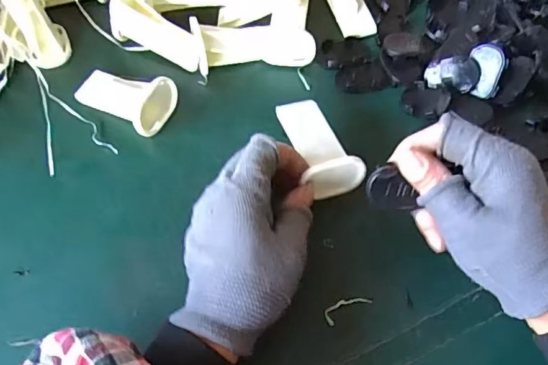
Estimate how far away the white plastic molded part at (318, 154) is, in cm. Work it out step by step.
Endpoints: (306, 99), (341, 194)
True span ≈ 7.3 cm
Span in pixels = sqrt((341 - 306)^2 + (194 - 99)^2) = 101 px
Focal length ≈ 480 px
Depth = focal length * true span / span in pixels = 480 * 7.3 / 101 = 34.7 cm
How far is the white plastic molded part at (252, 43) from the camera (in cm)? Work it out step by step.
Endpoints: (196, 44), (314, 57)
True span ≈ 10.1 cm
Span in pixels = sqrt((314 - 196)^2 + (57 - 44)^2) = 119 px
Depth = focal length * true span / span in pixels = 480 * 10.1 / 119 = 40.7 cm
